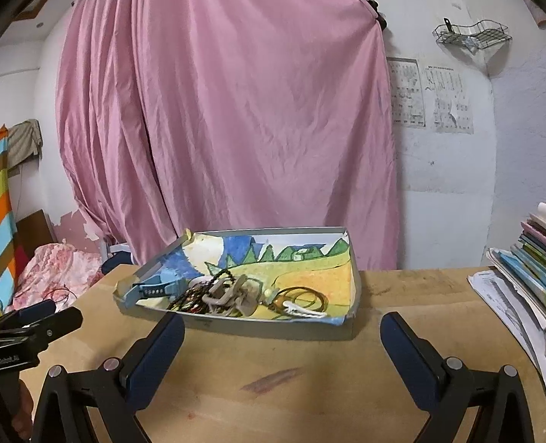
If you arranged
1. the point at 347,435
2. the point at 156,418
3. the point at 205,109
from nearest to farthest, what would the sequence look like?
the point at 347,435, the point at 156,418, the point at 205,109

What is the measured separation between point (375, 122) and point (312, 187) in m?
0.33

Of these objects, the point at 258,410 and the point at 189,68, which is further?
the point at 189,68

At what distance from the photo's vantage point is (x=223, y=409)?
0.15 metres

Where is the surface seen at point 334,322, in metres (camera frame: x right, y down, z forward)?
(0.055, 0.091, 0.193)

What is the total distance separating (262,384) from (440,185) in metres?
0.93

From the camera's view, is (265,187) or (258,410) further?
(265,187)

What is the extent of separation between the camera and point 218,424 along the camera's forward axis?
0.456ft

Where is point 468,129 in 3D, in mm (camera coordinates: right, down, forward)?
(758, -395, 634)

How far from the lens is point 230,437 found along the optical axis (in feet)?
0.41

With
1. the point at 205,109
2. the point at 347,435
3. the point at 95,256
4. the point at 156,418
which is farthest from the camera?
the point at 95,256

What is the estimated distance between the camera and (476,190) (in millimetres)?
695

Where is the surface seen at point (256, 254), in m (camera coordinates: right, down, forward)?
(-0.032, 0.061, 0.434)

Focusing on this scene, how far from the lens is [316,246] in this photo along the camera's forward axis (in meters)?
0.41

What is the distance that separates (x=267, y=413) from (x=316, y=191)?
747 mm

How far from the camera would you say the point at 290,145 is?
803 mm

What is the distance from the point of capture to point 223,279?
1.012 feet

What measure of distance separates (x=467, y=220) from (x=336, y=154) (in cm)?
64.0

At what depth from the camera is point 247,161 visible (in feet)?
2.88

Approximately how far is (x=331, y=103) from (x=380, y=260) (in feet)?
1.98

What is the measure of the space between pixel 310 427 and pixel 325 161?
0.76 meters

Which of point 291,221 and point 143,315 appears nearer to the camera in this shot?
point 143,315

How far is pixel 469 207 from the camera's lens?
0.73 m
